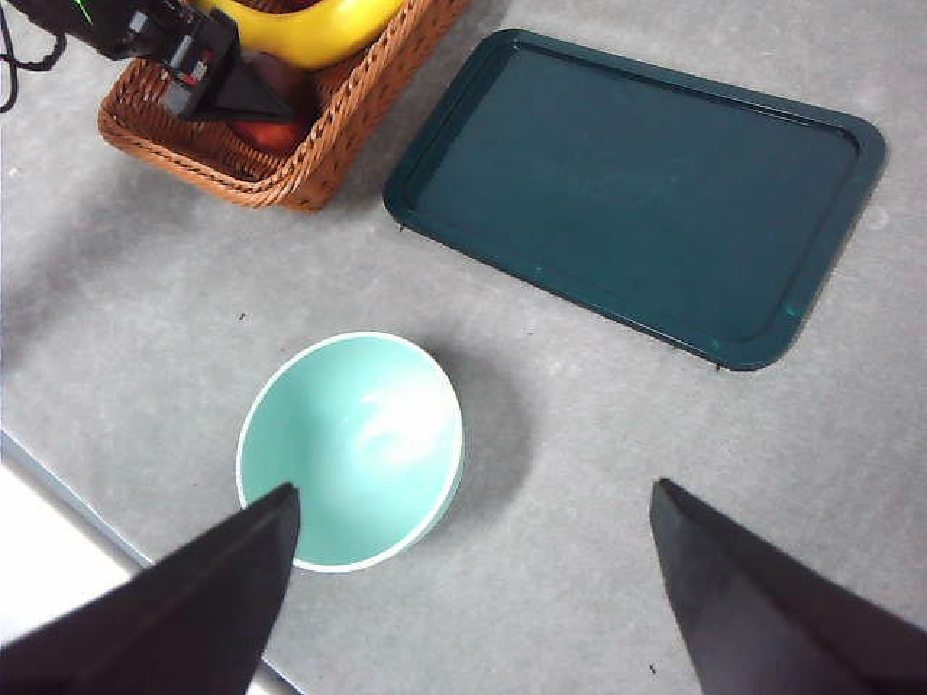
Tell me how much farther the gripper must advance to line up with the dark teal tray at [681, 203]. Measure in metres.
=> Roughly 0.278m ahead of the tips.
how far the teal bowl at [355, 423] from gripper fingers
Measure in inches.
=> Close to 10.5in.
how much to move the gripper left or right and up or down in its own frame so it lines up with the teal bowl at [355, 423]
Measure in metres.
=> The gripper should go 0.070m to the left and 0.108m down.
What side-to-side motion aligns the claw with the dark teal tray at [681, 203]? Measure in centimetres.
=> 11.9cm to the right, approximately.
